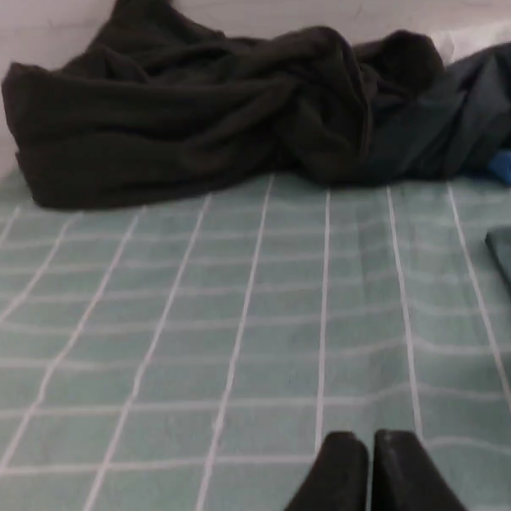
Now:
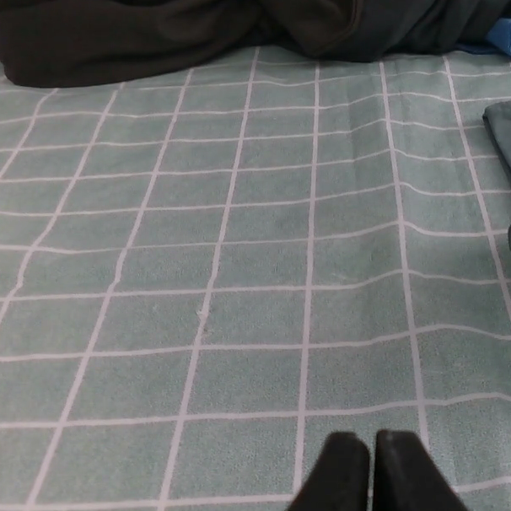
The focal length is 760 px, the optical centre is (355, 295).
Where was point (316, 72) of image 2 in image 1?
[327, 197]
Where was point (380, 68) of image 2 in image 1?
[387, 194]
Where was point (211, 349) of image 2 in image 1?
[224, 461]
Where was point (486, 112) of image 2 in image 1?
[488, 236]
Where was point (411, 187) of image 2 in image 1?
[418, 306]
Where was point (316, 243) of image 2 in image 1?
[327, 359]
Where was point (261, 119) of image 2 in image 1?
[275, 241]
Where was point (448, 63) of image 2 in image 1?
[451, 189]
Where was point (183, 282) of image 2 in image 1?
[198, 396]
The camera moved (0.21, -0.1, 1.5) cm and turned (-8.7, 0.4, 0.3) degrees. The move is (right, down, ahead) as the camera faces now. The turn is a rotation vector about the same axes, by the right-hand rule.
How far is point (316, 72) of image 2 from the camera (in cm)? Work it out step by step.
Same point in image 1: (327, 197)
Lens distortion: small
Corrected for the turn = (327, 197) rotated by (8.7, -0.4, -0.3) degrees = (320, 77)
Disparity in y = 77 - 72 = 5 px, too small to triangulate
Depth ≈ 55.4 cm
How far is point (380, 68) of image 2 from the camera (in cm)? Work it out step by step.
Same point in image 1: (387, 194)
Lens distortion: small
Corrected for the turn = (387, 194) rotated by (8.7, -0.4, -0.3) degrees = (382, 73)
Disparity in y = 73 - 68 = 5 px, too small to triangulate
Depth ≈ 55.1 cm
